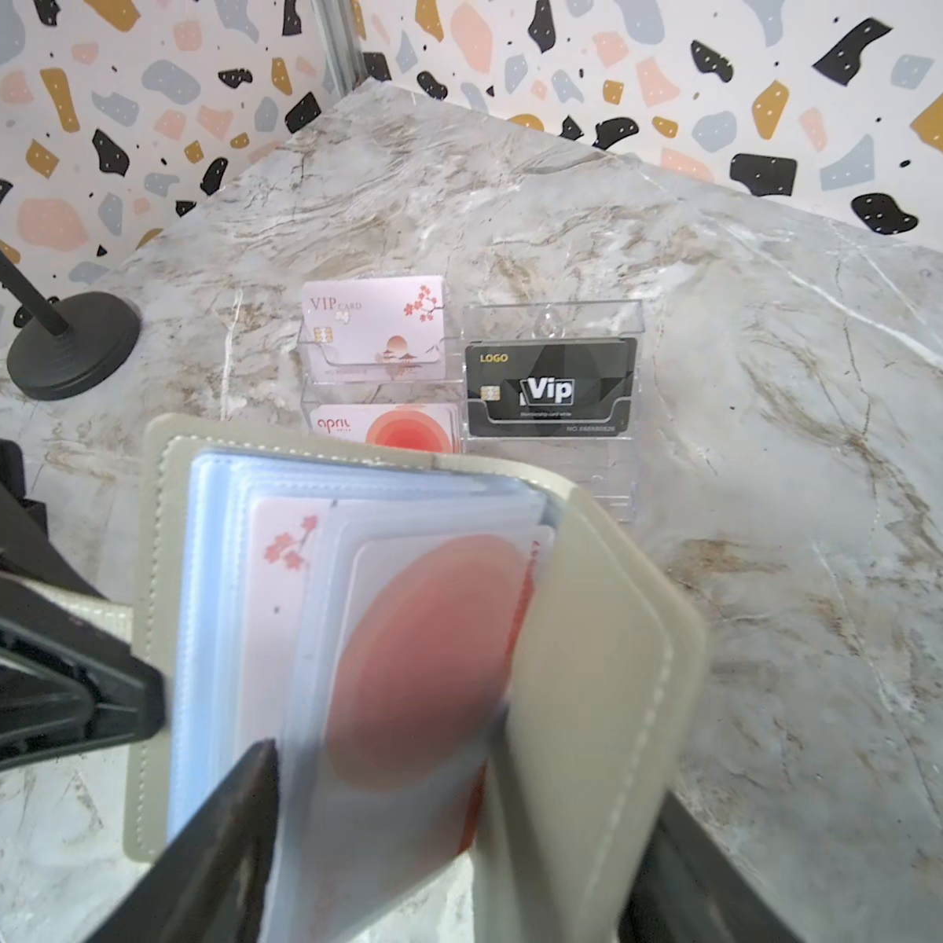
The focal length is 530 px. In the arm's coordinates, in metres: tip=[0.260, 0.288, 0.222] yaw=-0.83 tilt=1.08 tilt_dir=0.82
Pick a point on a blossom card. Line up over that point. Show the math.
Blossom card: at (272, 573)
Spot straight below the gripper: (499, 833)
Gap right in the image ≈ -0.031 m
Gap up in the image ≈ 0.028 m
Image right, in the arm's axes = (cos(yaw), sin(yaw)) = (cos(-0.83), sin(-0.83)) = (0.675, -0.738)
Image up, in the arm's axes = (-sin(yaw), cos(yaw)) = (0.738, 0.675)
Move = gap right * image right + gap up * image up = -0.031 * (0.675, -0.738) + 0.028 * (0.738, 0.675) = (0.000, 0.042) m
Target = tip + move = (0.260, 0.288) + (0.000, 0.042) = (0.260, 0.330) m
Length of the move = sqrt(0.000^2 + 0.042^2) = 0.042 m
Lined up before the move (within 0.02 m)? 0.042 >= 0.02, so no
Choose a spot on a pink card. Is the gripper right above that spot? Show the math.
Pink card: at (376, 328)
Spot straight below the gripper: (499, 833)
Gap right in the image ≈ -0.057 m
Gap up in the image ≈ 0.232 m
Image right, in the arm's axes = (cos(yaw), sin(yaw)) = (cos(-0.83), sin(-0.83)) = (0.675, -0.738)
Image up, in the arm's axes = (-sin(yaw), cos(yaw)) = (0.738, 0.675)
Move = gap right * image right + gap up * image up = -0.057 * (0.675, -0.738) + 0.232 * (0.738, 0.675) = (0.133, 0.199) m
Target = tip + move = (0.260, 0.288) + (0.133, 0.199) = (0.393, 0.487) m
Length of the move = sqrt(0.133^2 + 0.199^2) = 0.239 m
Lined up (within 0.02 m)? 0.239 >= 0.02, so no
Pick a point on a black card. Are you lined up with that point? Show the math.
Black card: at (547, 391)
Spot straight below the gripper: (499, 833)
Gap right in the image ≈ 0.040 m
Gap up in the image ≈ 0.196 m
Image right, in the arm's axes = (cos(yaw), sin(yaw)) = (cos(-0.83), sin(-0.83)) = (0.675, -0.738)
Image up, in the arm's axes = (-sin(yaw), cos(yaw)) = (0.738, 0.675)
Move = gap right * image right + gap up * image up = 0.040 * (0.675, -0.738) + 0.196 * (0.738, 0.675) = (0.172, 0.103) m
Target = tip + move = (0.260, 0.288) + (0.172, 0.103) = (0.432, 0.391) m
Length of the move = sqrt(0.172^2 + 0.103^2) = 0.200 m
Lined up (within 0.02 m)? 0.200 >= 0.02, so no
